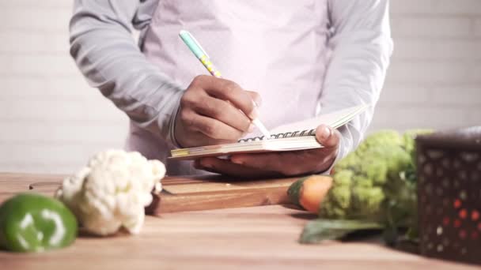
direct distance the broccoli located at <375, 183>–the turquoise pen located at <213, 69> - 37.3 cm
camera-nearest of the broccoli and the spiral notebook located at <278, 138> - the broccoli
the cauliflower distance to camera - 78.3 cm
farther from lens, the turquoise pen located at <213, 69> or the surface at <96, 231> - the turquoise pen located at <213, 69>
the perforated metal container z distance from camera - 72.2 cm
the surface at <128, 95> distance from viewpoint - 121.5 cm
